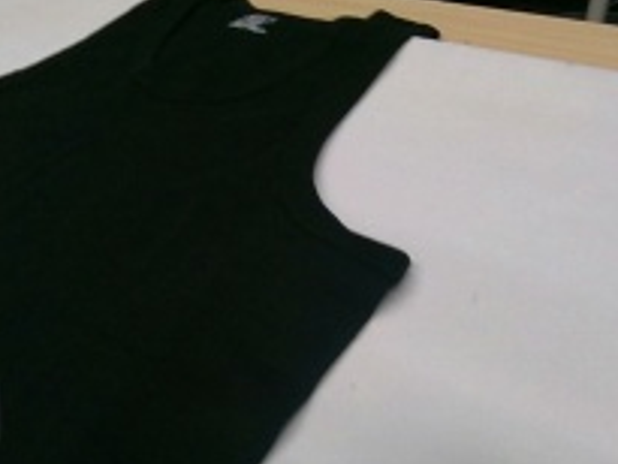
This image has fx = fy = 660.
[request] I want to know how far the surface at x=456, y=94 is from the camera. Reply in plain English.
[reply] I'd estimate 36.2 cm.
[request] The surface at x=287, y=22 and the surface at x=423, y=335: which one is nearer to the camera? Reply in plain English.
[reply] the surface at x=423, y=335
[request] Check whether the distance from the camera to the surface at x=345, y=447 is below 40 cm. Return a boolean.
[reply] true
[request] Please tell me the depth of the surface at x=592, y=257 as seen from the camera. Reply in plain English.
[reply] Approximately 26.4 cm.
[request] Estimate how far from the lens the surface at x=462, y=52 is. Reply in plain English.
[reply] Looks like 39.5 cm.
